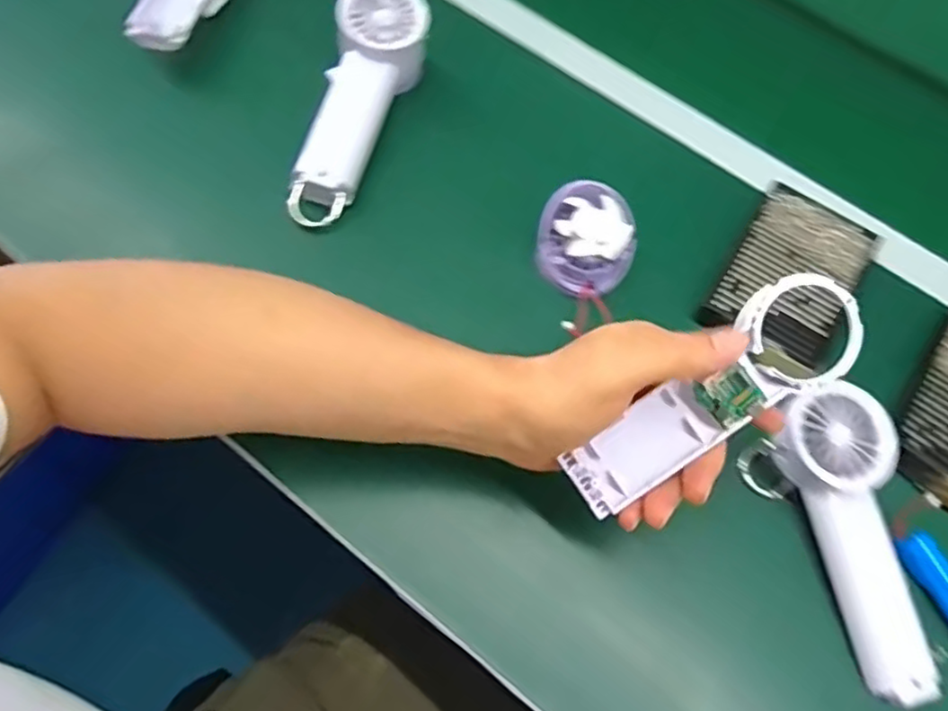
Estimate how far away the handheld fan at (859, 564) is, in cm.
38.9
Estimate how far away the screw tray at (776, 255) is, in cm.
47.6
